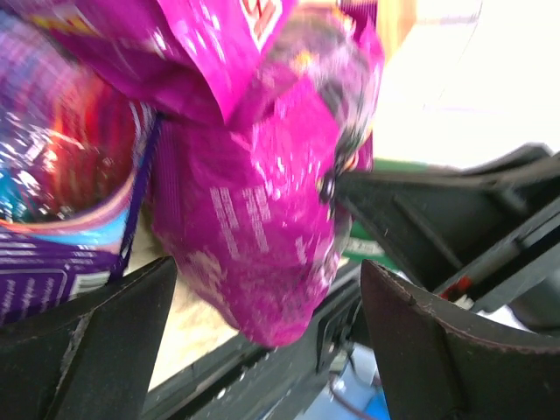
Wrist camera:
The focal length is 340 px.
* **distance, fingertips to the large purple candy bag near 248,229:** 3.3cm.
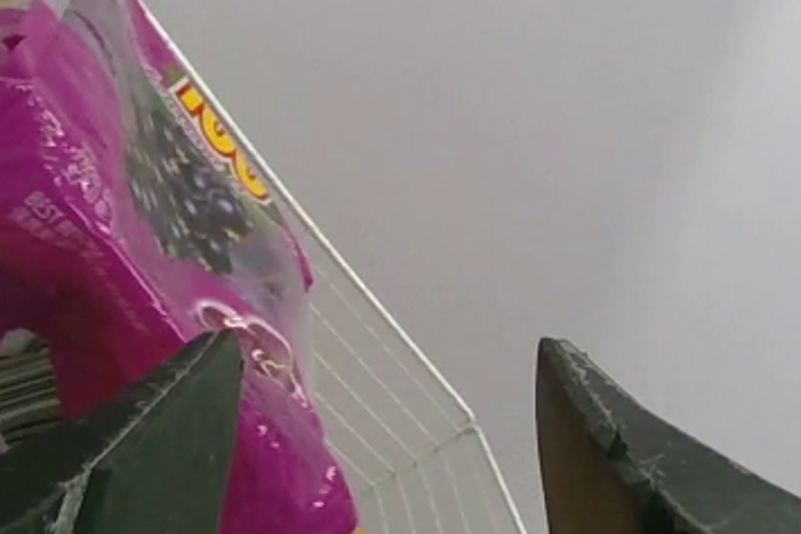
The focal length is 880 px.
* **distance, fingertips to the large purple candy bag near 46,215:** 6.2cm.
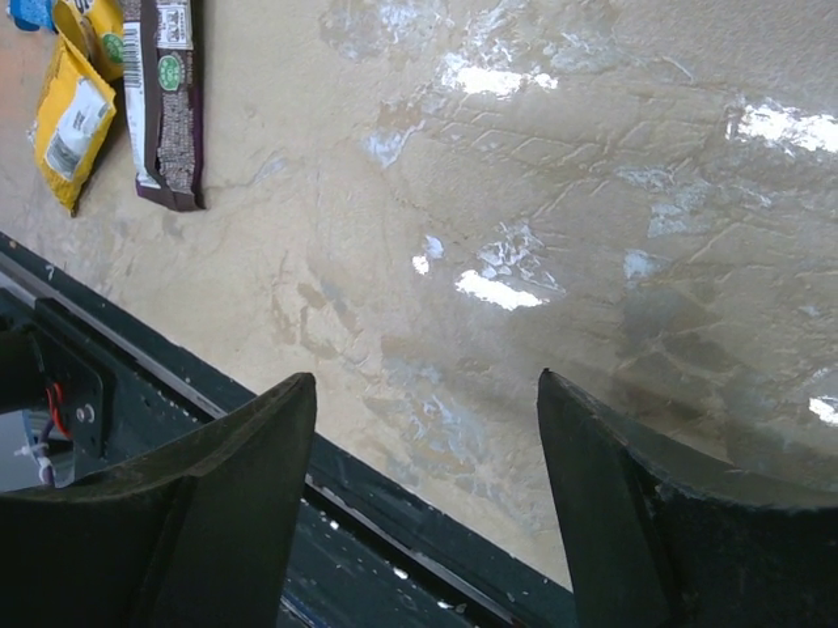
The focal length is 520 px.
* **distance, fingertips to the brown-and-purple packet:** 22.2cm.
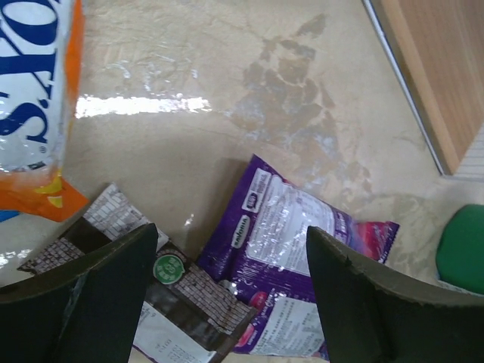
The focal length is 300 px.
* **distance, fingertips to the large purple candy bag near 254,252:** 4.8cm.
